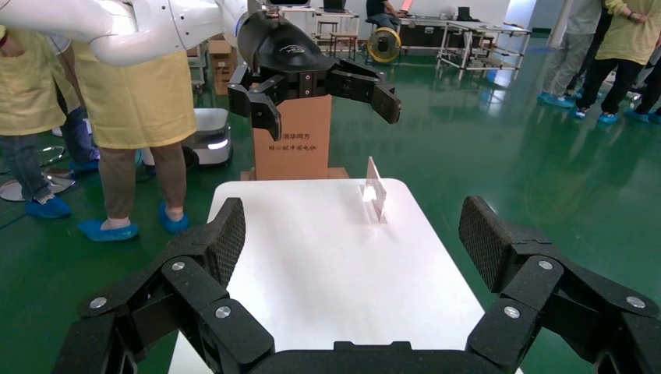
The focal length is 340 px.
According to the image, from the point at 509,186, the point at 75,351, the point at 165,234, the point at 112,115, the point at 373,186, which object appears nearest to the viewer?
the point at 75,351

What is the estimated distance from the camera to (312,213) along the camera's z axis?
879 mm

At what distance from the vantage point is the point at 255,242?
2.588ft

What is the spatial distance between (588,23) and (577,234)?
2.492 meters

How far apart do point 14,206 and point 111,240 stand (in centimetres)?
89.1

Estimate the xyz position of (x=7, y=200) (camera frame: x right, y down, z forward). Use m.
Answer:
(-2.070, 0.063, 2.143)

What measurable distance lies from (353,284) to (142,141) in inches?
48.22

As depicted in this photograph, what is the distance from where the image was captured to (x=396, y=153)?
2974 mm

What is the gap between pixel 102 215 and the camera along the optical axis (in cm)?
203.5

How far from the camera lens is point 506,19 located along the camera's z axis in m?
5.266

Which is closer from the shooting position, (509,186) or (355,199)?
(355,199)

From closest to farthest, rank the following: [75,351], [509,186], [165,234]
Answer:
[75,351] → [165,234] → [509,186]

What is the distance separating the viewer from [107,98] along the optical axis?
4.369 ft

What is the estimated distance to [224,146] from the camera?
2512 mm

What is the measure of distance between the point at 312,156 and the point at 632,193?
94.08 inches

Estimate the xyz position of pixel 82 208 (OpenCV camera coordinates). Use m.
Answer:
(-1.560, 0.110, 2.097)

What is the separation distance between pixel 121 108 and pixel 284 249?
3.463ft

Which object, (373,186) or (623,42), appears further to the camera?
(623,42)

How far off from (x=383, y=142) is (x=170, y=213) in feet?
6.370

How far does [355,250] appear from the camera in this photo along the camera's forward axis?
771mm

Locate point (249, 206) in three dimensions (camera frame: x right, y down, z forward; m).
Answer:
(-0.224, 0.041, 0.909)

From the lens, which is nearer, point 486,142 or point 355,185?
point 355,185

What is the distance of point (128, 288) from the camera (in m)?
0.092
